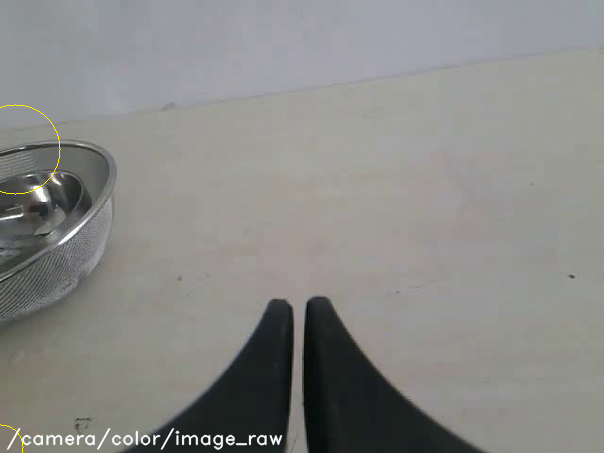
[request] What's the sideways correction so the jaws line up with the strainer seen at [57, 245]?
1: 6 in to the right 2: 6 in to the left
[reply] 2
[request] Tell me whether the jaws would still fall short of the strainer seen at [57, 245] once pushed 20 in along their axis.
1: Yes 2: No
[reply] 2
